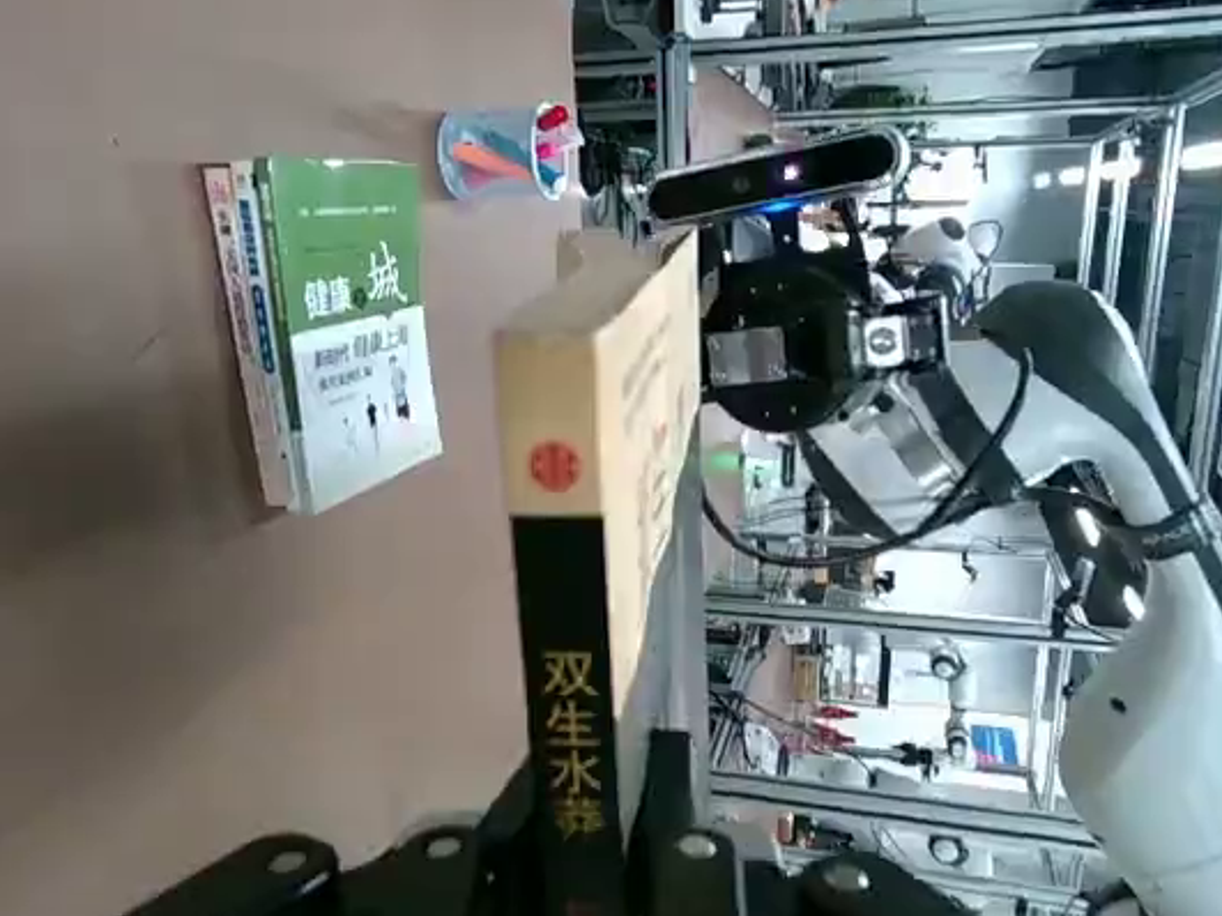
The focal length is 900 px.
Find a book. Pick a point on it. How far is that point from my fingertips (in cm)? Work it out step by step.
Where the fingertips would meet: at (612, 776), depth ~ 15.6 cm
Book: at (341, 219), depth ~ 62.9 cm
Forward = object depth - fingertip depth = 62.9 - 15.6 = 47.3 cm
Right of the fingertips ~ -21.7 cm
Down from the fingertips ~ -24.0 cm
Total distance = sqrt(forward**2 + right**2 + down**2) = sqrt(47.3**2 + (-21.7)**2 + (-24.0)**2) = 57.3 cm
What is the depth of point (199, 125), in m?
0.554
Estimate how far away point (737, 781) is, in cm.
136.0
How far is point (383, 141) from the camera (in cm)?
75.0
